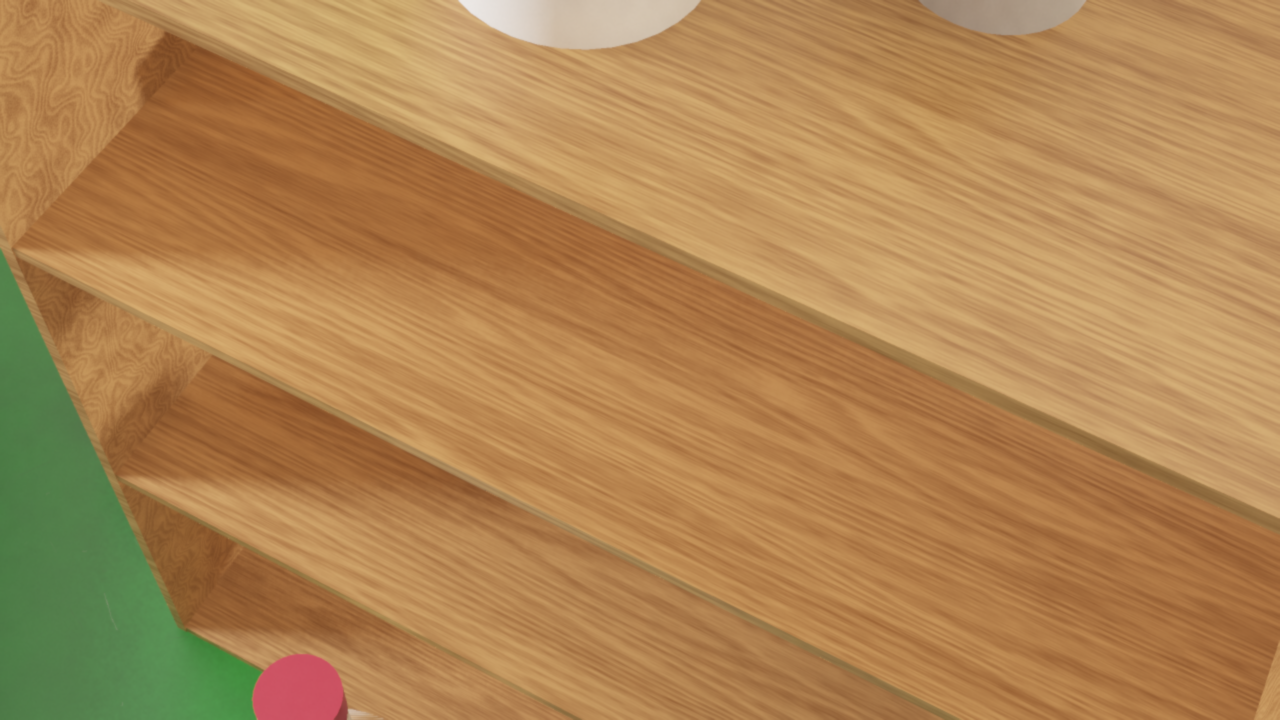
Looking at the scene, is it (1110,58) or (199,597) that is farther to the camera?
(199,597)

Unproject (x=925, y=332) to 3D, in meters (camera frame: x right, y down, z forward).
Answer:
(0.066, -0.006, 0.377)

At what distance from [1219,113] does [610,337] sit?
231mm

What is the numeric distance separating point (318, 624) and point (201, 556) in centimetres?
7.3

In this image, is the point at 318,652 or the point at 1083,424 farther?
the point at 318,652

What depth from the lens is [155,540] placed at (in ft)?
2.601

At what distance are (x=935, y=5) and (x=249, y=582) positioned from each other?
58.2 centimetres

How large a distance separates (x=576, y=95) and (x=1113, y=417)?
152 millimetres

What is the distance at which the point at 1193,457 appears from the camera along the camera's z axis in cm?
36.3

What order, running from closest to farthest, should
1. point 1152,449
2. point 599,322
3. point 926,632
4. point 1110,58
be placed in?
point 1152,449, point 1110,58, point 926,632, point 599,322

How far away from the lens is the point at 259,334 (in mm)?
569

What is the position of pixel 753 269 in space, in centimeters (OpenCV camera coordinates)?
(2.7, -2.1, 38.4)

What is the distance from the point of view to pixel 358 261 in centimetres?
58.8

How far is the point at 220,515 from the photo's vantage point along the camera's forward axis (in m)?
0.719

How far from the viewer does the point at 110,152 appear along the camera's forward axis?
60.8 centimetres

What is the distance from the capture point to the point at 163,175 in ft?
1.982

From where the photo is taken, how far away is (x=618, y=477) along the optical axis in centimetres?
54.6

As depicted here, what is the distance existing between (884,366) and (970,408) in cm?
3.3

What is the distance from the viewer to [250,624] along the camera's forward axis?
2.867 feet

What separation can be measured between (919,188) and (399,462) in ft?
1.285

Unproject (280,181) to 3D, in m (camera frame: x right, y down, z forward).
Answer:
(-0.133, -0.066, 0.605)

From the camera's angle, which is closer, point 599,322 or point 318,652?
point 599,322

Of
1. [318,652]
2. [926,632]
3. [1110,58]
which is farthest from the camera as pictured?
[318,652]
